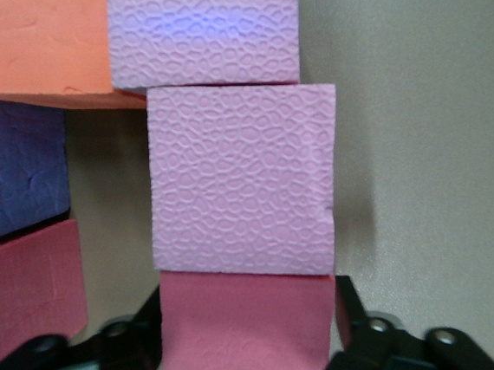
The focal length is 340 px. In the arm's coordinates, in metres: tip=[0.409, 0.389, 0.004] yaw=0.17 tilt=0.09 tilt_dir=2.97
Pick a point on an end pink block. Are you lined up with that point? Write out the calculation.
End pink block: at (231, 322)
Going straight down, the gripper lands at: (257, 286)
Error right in the picture ≈ -0.001 m
Error up in the picture ≈ 0.010 m, ignoring height (the point only appears below the landing spot because of the viewpoint)
Picture right, in the arm's axes = (cos(yaw), sin(yaw)) = (cos(0.17), sin(0.17)) = (0.986, 0.169)
Picture up, in the arm's axes = (-sin(yaw), cos(yaw)) = (-0.169, 0.986)
Move = error right * picture right + error up * picture up = -0.001 * (0.986, 0.169) + 0.010 * (-0.169, 0.986) = (-0.003, 0.010) m
New position = tip + move = (0.409, 0.389) + (-0.003, 0.010) = (0.406, 0.399) m
Distance to move = sqrt((-0.003)^2 + 0.010^2) = 0.010 m
Lined up (within 0.02 m)? 0.010 < 0.02, so yes
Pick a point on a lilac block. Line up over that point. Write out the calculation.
Lilac block: at (241, 154)
Going straight down, the gripper lands at: (257, 286)
Error right in the picture ≈ 0.005 m, ignoring height (the point only appears left of the landing spot because of the viewpoint)
Error up in the picture ≈ 0.068 m
Picture right, in the arm's axes = (cos(yaw), sin(yaw)) = (cos(0.17), sin(0.17)) = (0.986, 0.169)
Picture up, in the arm's axes = (-sin(yaw), cos(yaw)) = (-0.169, 0.986)
Move = error right * picture right + error up * picture up = 0.005 * (0.986, 0.169) + 0.068 * (-0.169, 0.986) = (-0.007, 0.068) m
New position = tip + move = (0.409, 0.389) + (-0.007, 0.068) = (0.402, 0.457) m
Distance to move = sqrt((-0.007)^2 + 0.068^2) = 0.068 m
Lined up before the move (within 0.02 m)? 0.068 >= 0.02, so no
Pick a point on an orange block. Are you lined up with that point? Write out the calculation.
Orange block: at (55, 50)
Going straight down, the gripper lands at: (257, 286)
Error right in the picture ≈ -0.061 m
Error up in the picture ≈ 0.104 m
Picture right, in the arm's axes = (cos(yaw), sin(yaw)) = (cos(0.17), sin(0.17)) = (0.986, 0.169)
Picture up, in the arm's axes = (-sin(yaw), cos(yaw)) = (-0.169, 0.986)
Move = error right * picture right + error up * picture up = -0.061 * (0.986, 0.169) + 0.104 * (-0.169, 0.986) = (-0.078, 0.092) m
New position = tip + move = (0.409, 0.389) + (-0.078, 0.092) = (0.331, 0.481) m
Distance to move = sqrt((-0.078)^2 + 0.092^2) = 0.121 m
Lined up (within 0.02 m)? 0.121 >= 0.02, so no
